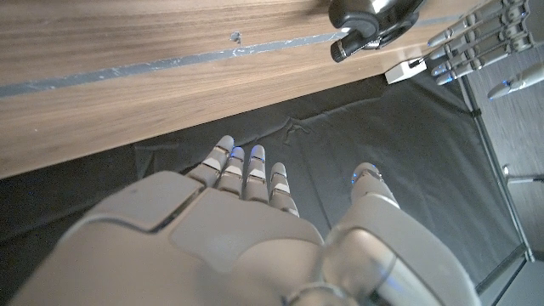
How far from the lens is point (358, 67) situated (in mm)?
546

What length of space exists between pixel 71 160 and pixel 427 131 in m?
1.08

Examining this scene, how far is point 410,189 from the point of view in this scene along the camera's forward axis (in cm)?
66.6

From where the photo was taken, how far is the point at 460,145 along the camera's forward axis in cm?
78.4

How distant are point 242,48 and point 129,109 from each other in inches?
7.73

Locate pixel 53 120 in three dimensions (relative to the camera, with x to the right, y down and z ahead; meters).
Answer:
(-0.294, -0.048, 0.250)

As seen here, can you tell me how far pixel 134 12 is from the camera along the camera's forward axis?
0.16 m

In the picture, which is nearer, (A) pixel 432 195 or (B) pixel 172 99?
(B) pixel 172 99

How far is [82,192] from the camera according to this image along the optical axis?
0.40 m

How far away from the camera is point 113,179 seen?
1.370ft

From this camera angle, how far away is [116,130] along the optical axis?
0.34 metres

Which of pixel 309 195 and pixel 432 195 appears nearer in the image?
pixel 309 195

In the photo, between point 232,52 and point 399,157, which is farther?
point 399,157

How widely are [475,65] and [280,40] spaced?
14.07 inches

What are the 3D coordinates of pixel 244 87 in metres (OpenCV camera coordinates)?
(-0.062, -0.134, 0.378)

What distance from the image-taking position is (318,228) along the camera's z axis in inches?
21.55

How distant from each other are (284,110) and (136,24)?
42.1 cm

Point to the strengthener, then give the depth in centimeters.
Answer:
(375, 21), 17.4 centimeters
